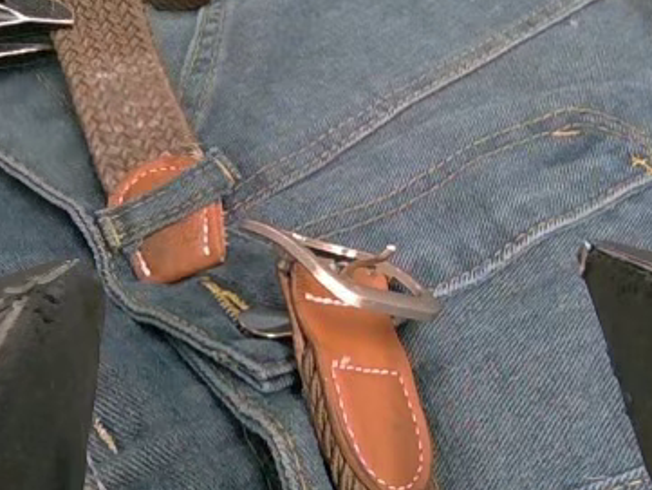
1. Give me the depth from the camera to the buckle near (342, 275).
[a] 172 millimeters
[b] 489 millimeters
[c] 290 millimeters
[a] 172 millimeters
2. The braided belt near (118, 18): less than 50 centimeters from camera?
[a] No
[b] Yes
[b] Yes
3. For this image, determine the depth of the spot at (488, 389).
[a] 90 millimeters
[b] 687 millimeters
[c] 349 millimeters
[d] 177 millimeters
[d] 177 millimeters
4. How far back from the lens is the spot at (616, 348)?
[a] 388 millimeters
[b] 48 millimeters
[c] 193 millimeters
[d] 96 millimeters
[d] 96 millimeters
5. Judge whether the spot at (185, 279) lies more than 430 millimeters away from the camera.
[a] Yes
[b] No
[b] No
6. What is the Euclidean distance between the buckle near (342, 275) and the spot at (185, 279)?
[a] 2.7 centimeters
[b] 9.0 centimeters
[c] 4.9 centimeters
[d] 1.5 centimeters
[c] 4.9 centimeters
